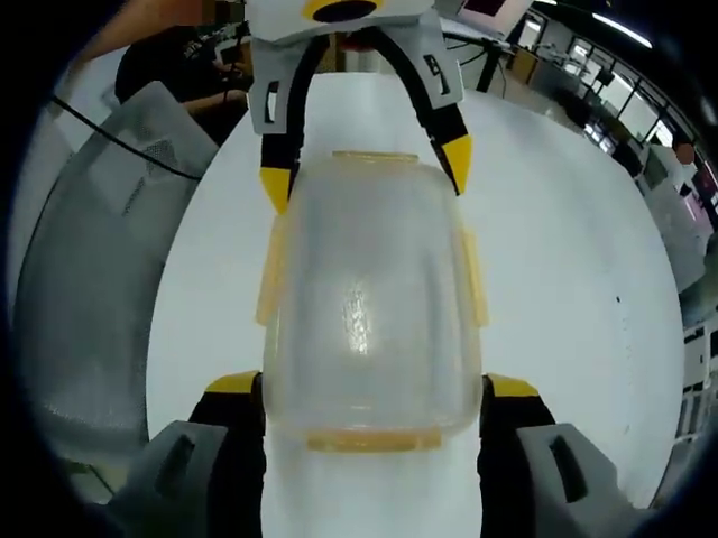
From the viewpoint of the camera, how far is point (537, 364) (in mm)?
167

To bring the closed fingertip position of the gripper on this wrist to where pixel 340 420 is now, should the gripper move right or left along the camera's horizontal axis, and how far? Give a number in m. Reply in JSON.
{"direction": "left", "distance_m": 0.028}

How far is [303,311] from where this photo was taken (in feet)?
0.49

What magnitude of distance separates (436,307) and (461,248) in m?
0.06

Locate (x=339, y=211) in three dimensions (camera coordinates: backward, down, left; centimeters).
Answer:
(-17.2, -4.6, 2.1)

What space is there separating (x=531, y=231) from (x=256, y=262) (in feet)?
0.96

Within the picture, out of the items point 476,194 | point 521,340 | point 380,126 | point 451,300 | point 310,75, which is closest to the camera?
point 310,75

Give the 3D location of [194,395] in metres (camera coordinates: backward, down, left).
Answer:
(-0.144, 0.106, 0.150)

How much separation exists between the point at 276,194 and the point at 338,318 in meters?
0.09

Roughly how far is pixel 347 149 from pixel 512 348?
0.28 metres

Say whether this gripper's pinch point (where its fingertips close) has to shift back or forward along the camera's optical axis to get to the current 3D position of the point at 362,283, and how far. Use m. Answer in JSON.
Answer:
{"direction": "forward", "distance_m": 0.031}

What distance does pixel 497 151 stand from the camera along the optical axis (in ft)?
0.92

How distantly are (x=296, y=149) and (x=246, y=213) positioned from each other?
121 millimetres

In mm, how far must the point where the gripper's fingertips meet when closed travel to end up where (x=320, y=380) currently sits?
41

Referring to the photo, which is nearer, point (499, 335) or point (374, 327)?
point (374, 327)

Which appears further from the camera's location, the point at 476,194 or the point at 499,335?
the point at 476,194

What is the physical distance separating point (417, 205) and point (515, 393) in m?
0.15

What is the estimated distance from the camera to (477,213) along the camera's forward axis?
22.8 cm

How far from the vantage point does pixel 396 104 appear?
0.31 m

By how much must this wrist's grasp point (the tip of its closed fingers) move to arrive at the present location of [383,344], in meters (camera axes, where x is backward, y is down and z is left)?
(-0.014, -0.011, 0.002)

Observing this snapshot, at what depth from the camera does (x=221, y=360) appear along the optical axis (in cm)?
16.0

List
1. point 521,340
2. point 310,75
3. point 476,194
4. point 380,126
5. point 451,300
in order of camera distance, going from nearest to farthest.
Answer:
point 310,75 → point 451,300 → point 521,340 → point 476,194 → point 380,126

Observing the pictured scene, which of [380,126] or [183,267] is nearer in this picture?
[183,267]

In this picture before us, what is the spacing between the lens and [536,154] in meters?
0.30

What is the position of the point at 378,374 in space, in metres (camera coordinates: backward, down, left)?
(-0.134, 0.061, -0.006)

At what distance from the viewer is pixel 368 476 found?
134 mm

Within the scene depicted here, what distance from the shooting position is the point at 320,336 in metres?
0.14
